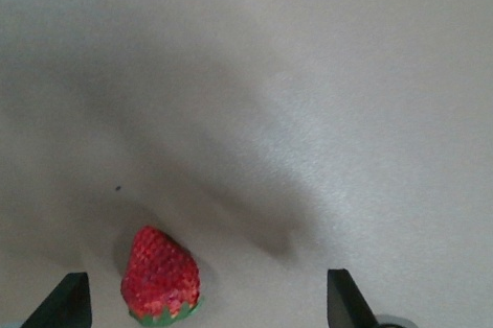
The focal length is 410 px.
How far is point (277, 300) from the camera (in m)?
0.178
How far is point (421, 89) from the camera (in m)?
0.172
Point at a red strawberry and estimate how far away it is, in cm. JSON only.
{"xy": [161, 280], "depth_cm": 15.2}
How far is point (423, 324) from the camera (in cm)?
18.2
